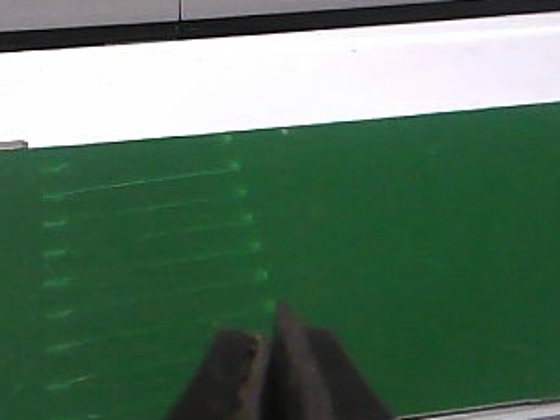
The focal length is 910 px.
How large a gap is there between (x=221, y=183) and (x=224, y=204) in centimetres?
1.2

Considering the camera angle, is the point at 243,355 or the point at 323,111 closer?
the point at 243,355

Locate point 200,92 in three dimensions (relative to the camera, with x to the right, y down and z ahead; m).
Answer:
(-0.046, -0.068, 0.523)

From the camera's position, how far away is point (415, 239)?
1.169ft

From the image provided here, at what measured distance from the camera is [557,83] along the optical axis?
21.52 inches

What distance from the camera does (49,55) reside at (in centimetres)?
54.1

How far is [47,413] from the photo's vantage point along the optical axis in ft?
0.96

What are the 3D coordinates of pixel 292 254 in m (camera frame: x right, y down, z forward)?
(0.005, 0.017, 0.348)

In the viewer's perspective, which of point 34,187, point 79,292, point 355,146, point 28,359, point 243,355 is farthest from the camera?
point 355,146

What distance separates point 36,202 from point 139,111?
16.0 cm

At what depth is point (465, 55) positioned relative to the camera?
22.13 inches

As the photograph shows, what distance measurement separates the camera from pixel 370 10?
57.9 centimetres

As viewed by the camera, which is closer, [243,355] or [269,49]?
[243,355]

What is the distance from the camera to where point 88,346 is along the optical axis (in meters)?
0.31

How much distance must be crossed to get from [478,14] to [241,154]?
277 millimetres

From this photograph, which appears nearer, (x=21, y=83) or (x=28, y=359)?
(x=28, y=359)

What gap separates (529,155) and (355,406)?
1.039 feet

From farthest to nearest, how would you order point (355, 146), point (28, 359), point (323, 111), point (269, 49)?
point (269, 49) → point (323, 111) → point (355, 146) → point (28, 359)

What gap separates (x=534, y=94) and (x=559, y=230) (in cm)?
19.4

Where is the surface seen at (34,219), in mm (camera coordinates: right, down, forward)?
(-95, 4, 353)

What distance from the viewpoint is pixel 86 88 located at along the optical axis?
0.52 m

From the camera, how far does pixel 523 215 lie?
1.207ft

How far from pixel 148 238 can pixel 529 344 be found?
0.14 meters
